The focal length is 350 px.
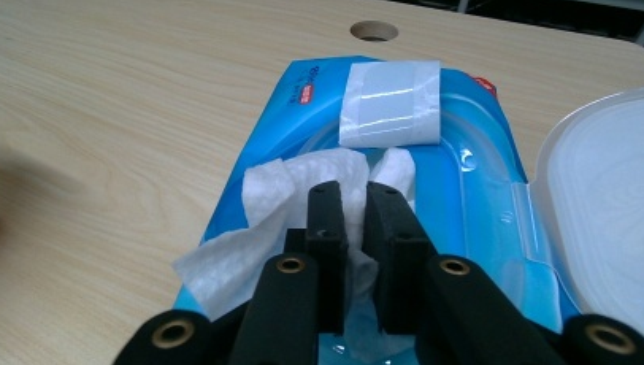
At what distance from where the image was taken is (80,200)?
0.664 feet

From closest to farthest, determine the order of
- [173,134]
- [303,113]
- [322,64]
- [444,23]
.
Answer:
[303,113]
[322,64]
[173,134]
[444,23]

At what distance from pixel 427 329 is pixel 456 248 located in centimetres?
3.8

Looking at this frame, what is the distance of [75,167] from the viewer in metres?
0.221

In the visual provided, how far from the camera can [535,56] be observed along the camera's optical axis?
321 mm

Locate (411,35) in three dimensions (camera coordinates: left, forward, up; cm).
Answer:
(-9.0, 34.9, 14.8)

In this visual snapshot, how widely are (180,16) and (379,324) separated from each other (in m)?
0.409

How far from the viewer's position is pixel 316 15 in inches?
15.04

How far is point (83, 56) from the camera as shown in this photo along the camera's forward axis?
1.048ft

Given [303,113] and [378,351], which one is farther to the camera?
[303,113]

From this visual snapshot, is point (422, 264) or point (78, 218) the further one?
point (78, 218)

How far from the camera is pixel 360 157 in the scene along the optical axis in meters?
0.111

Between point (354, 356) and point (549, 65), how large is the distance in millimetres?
333

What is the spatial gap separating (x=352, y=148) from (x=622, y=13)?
203.6 centimetres

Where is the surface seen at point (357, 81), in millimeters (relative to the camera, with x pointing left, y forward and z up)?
(-15, 142, 42)

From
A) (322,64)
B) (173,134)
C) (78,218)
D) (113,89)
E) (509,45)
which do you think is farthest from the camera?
(509,45)

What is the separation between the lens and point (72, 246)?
0.181 meters

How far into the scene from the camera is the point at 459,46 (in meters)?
0.334

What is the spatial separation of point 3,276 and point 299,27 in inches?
12.33

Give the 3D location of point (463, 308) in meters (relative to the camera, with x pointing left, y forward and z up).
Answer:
(-0.023, 0.056, -0.021)

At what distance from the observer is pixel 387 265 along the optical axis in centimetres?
7.3

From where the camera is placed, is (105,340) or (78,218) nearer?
(105,340)

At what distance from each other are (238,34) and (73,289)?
0.277 meters
